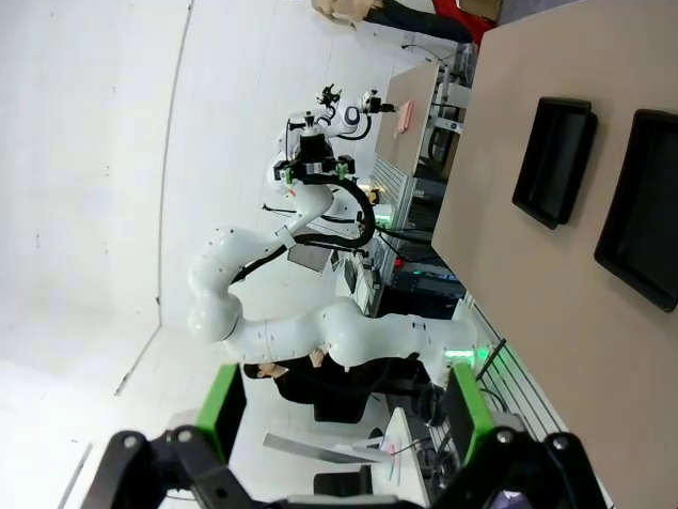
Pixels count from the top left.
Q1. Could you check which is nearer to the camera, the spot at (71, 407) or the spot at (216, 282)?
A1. the spot at (216, 282)

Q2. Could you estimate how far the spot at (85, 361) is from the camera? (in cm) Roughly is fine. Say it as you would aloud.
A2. three hundred nineteen centimetres

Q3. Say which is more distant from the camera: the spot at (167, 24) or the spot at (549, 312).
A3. the spot at (167, 24)

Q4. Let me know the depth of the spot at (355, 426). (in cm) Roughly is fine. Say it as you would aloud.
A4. three hundred seventeen centimetres

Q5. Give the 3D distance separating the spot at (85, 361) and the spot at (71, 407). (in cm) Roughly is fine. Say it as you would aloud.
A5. sixty-one centimetres

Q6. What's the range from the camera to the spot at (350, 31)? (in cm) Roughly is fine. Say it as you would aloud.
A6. three hundred six centimetres

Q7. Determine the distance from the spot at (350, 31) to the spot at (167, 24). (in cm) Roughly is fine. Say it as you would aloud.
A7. one hundred sixty-eight centimetres

